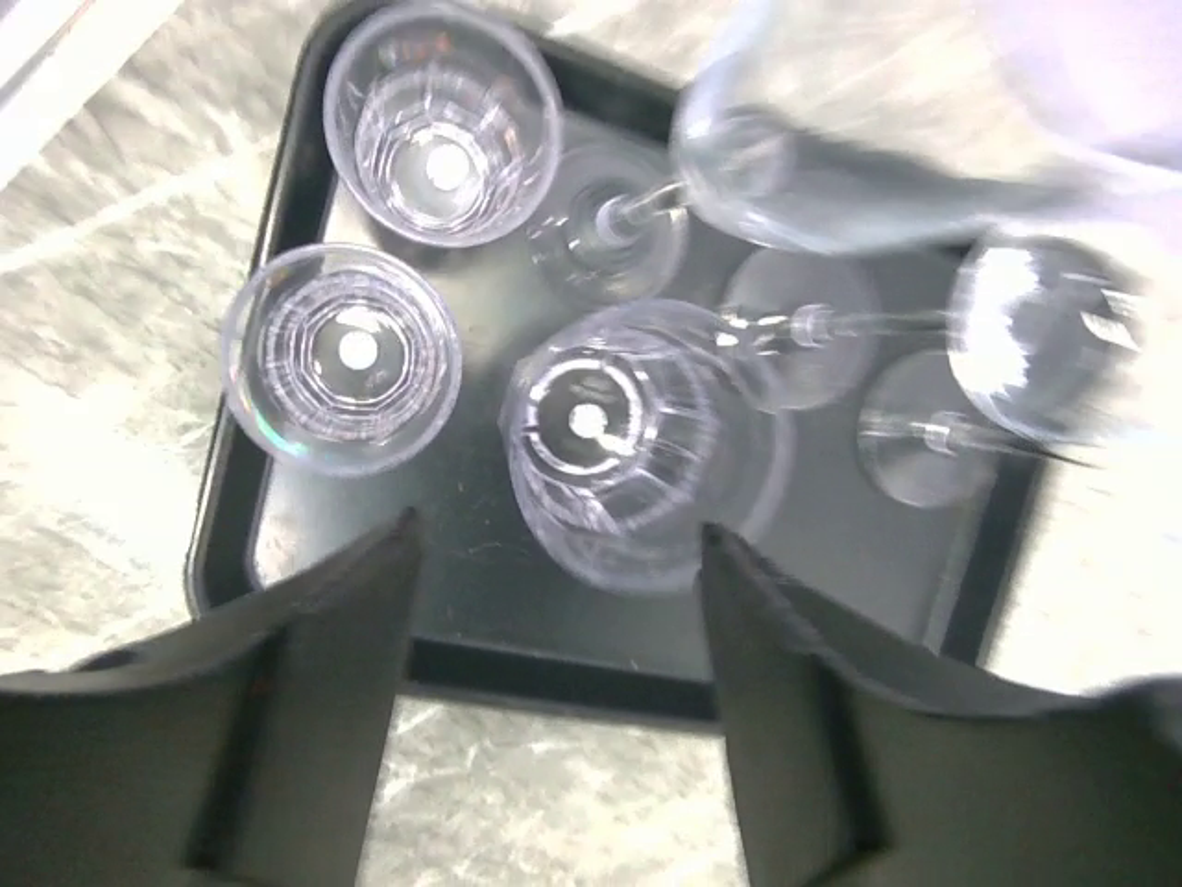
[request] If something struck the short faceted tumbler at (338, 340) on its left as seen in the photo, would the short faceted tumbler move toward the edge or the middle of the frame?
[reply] The middle
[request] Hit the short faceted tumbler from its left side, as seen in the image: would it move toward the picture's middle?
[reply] Yes
